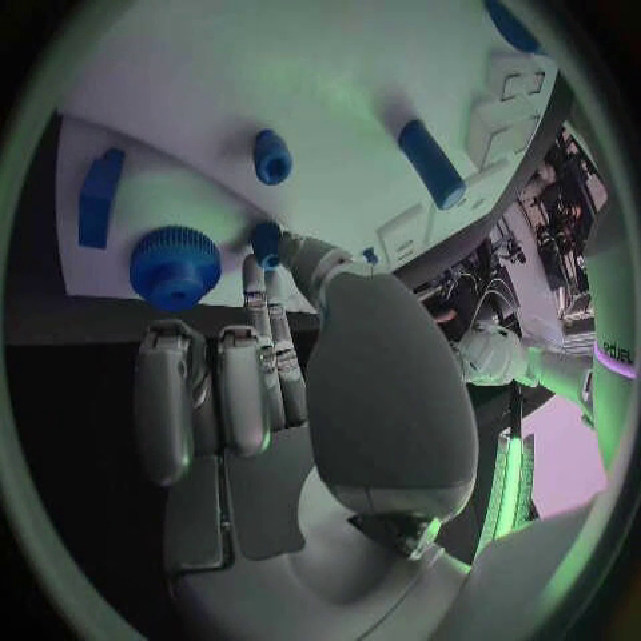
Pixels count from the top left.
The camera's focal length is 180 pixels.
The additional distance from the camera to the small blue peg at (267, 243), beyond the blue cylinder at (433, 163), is 4.3 centimetres.
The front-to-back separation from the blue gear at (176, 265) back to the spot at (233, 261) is 4.2 centimetres.
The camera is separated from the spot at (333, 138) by 6.5 centimetres.
